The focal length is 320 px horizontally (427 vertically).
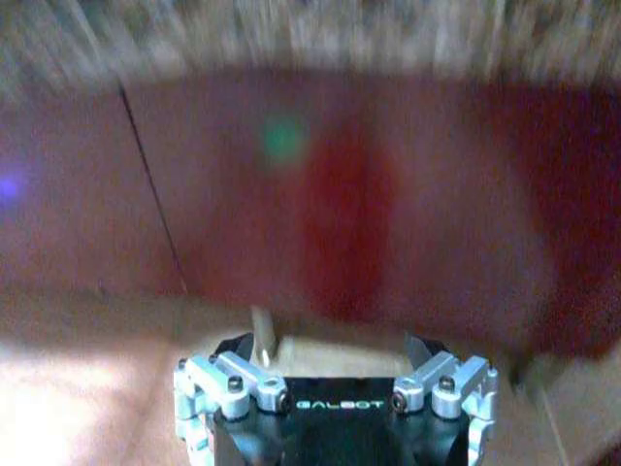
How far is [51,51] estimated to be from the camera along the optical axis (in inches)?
10.28

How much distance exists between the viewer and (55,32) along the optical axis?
0.254 metres

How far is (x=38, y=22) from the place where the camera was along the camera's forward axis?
249mm
